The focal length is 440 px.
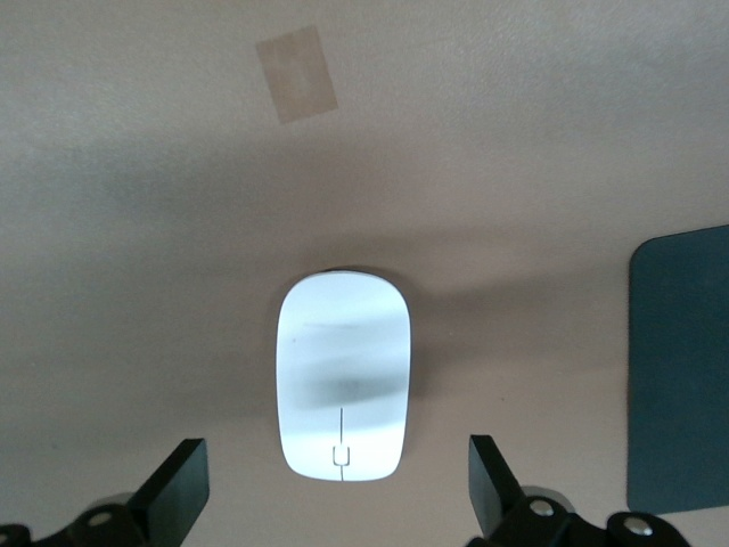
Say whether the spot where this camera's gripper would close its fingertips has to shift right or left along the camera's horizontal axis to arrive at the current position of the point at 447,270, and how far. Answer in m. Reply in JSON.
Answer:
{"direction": "right", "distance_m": 0.045}

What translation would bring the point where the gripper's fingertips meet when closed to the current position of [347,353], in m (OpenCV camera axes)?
(0.002, -0.030, 0.028)

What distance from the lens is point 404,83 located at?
0.542 feet

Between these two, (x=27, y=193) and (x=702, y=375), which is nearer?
(x=27, y=193)

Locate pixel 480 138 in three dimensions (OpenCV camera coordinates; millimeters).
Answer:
(44, -55, 172)

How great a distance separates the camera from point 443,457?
22.7cm

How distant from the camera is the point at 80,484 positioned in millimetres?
233

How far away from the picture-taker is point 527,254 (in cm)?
18.9

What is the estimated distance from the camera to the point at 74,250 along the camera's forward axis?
18.8 centimetres

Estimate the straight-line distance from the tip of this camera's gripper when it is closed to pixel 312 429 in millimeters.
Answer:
43

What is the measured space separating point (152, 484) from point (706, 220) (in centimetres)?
22.5

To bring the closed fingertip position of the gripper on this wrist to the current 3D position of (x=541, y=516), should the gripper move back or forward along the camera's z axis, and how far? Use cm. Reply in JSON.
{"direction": "back", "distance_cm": 6.4}

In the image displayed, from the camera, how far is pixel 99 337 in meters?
0.203

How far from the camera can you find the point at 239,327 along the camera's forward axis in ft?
0.662

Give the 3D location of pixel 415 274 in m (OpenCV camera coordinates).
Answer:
(0.020, -0.002, 0.192)

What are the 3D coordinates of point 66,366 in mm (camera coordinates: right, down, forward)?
(-143, 42, 208)

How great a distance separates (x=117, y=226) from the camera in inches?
7.26

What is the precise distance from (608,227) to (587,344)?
56 mm

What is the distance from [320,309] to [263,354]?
41 mm

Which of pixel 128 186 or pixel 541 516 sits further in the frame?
pixel 128 186

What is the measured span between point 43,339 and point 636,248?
10.61 inches

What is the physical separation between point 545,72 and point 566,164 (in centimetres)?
3.6

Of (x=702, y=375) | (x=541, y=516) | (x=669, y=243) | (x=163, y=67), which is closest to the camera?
(x=541, y=516)

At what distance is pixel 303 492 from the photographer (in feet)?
0.772

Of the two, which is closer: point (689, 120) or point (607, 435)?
point (689, 120)

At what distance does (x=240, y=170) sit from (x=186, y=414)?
124mm

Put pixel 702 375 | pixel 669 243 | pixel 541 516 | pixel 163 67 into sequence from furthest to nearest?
pixel 702 375
pixel 669 243
pixel 163 67
pixel 541 516
